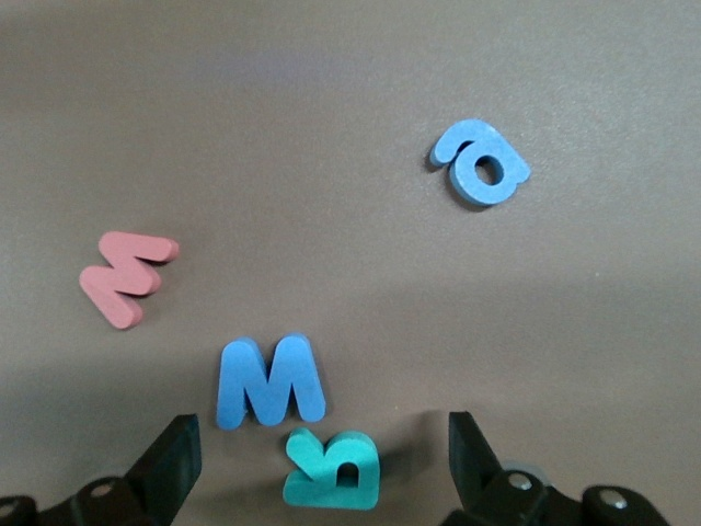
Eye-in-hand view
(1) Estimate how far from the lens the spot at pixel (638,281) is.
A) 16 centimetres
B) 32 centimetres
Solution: A) 16 centimetres
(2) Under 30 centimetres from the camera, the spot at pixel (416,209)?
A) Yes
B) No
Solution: A) Yes
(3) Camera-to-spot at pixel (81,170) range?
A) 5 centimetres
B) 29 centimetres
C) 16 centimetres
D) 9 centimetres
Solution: C) 16 centimetres
